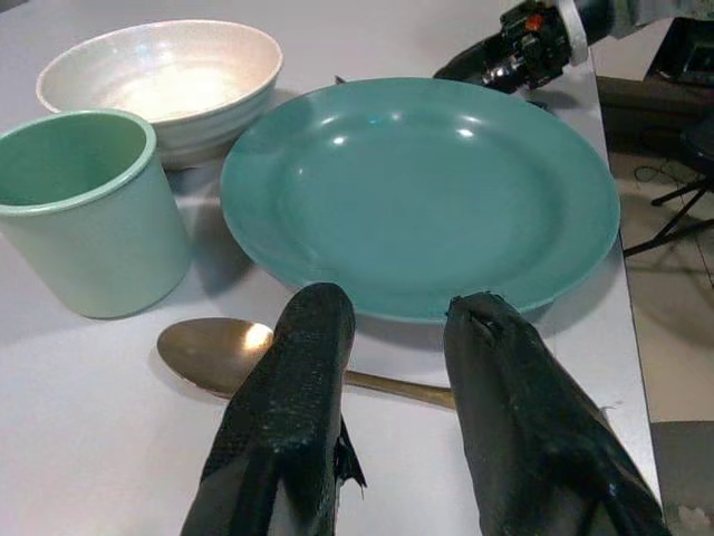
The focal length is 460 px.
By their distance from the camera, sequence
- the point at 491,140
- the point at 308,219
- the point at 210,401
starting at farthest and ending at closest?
the point at 491,140, the point at 308,219, the point at 210,401

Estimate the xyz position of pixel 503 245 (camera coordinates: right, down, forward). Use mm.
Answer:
(86, -17, 268)

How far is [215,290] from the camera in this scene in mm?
259

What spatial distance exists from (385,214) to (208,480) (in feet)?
0.796

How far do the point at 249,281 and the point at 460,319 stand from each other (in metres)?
0.191

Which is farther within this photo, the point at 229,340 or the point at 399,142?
the point at 399,142

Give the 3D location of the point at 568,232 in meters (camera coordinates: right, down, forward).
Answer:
(0.119, -0.023, 0.256)

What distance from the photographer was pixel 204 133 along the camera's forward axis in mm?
280

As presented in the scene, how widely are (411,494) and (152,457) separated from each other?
0.372ft

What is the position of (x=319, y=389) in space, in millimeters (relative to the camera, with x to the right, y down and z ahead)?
(-5, 16, 64)

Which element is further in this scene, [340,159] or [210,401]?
[340,159]

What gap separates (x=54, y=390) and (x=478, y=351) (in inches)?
8.79

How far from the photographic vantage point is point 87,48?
0.331 metres

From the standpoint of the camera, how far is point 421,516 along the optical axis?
18.1 cm

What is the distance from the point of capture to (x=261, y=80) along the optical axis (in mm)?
338

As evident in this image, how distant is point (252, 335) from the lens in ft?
0.763

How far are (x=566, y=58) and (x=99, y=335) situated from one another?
1.215 feet

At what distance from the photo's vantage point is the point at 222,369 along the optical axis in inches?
8.69

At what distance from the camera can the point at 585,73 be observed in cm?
42.5

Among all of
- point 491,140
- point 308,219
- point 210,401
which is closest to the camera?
point 210,401

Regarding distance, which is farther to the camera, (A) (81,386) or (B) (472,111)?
(B) (472,111)

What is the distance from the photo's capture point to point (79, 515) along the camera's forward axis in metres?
0.185

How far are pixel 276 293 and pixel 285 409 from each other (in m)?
0.199
